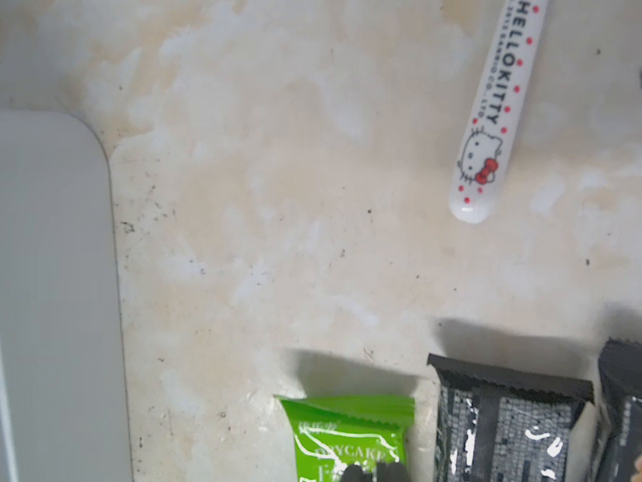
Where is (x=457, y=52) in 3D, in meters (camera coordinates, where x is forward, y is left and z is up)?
(0.138, -0.044, 0.056)

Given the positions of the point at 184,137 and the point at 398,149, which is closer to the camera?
the point at 398,149

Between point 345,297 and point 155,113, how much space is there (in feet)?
0.323

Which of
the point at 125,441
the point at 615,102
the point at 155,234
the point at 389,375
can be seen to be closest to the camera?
the point at 615,102

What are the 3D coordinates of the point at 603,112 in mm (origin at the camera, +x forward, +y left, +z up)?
(127, -86, 37)

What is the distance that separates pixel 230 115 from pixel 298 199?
38 mm

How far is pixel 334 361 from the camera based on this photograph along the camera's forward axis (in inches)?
7.27

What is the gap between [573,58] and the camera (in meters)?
0.126

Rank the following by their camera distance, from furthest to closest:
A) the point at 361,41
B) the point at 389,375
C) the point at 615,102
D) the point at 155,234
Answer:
1. the point at 155,234
2. the point at 389,375
3. the point at 361,41
4. the point at 615,102

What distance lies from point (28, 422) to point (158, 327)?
5.1 centimetres

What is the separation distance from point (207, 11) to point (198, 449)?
0.174 metres

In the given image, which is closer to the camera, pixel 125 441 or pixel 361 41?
pixel 361 41

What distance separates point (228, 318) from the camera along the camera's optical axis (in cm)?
19.7

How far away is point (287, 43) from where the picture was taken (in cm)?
15.7

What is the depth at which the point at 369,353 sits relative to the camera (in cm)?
17.8

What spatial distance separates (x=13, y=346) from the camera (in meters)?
0.170

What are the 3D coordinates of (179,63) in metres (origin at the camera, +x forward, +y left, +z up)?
(0.173, 0.052, 0.062)

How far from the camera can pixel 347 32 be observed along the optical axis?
0.487 feet

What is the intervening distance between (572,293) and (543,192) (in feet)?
0.111

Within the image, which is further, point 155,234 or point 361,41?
point 155,234

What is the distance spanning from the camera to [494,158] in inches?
5.19

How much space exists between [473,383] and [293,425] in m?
0.069

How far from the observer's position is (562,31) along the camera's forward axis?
0.412 ft
